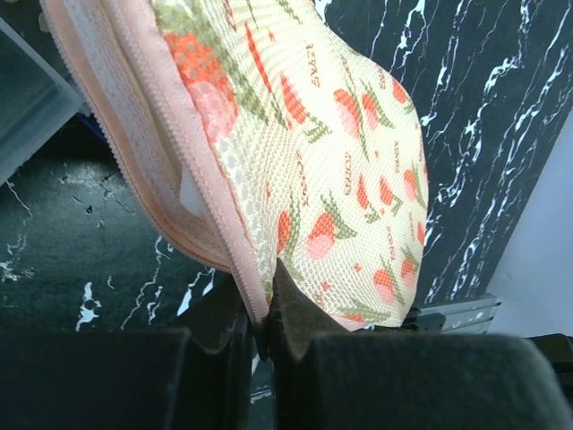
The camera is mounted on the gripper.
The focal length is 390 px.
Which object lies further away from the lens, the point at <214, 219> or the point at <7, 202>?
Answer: point at <7, 202>
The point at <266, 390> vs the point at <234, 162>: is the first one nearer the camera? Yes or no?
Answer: No
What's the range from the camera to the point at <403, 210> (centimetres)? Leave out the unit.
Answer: 26.2
